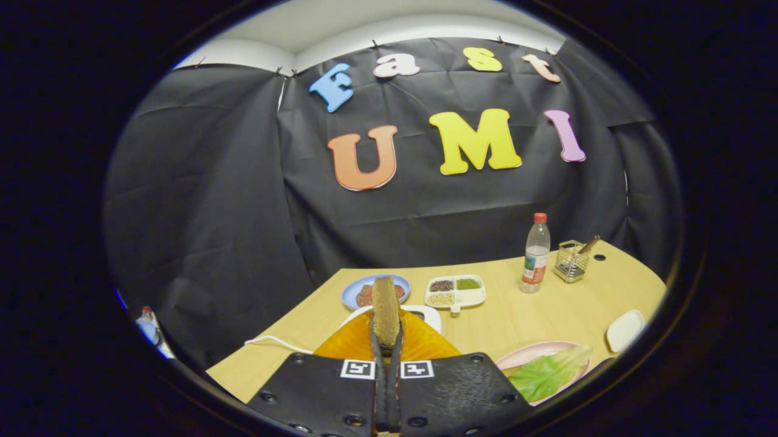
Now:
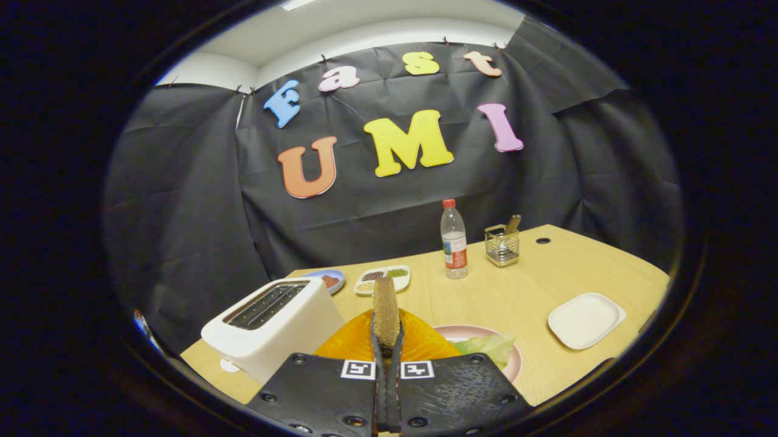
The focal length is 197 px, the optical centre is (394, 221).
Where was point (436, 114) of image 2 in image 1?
[506, 114]
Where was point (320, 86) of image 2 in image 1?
[375, 71]
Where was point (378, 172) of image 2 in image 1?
[443, 169]
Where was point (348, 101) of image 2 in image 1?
[409, 89]
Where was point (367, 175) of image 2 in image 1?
[430, 172]
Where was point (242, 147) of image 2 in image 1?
[285, 130]
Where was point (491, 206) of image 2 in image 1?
[553, 216]
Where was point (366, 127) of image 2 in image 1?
[431, 119]
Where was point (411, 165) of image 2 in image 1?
[479, 165]
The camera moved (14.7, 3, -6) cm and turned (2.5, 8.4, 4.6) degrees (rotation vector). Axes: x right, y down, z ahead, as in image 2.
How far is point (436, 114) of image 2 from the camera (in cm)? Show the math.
Match in image 1: (506, 114)
Lens distortion: too large to triangulate
Depth by eye ~ 79.1 cm
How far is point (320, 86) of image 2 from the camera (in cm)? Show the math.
Match in image 1: (375, 71)
Lens distortion: too large to triangulate
Depth by eye ~ 78.1 cm
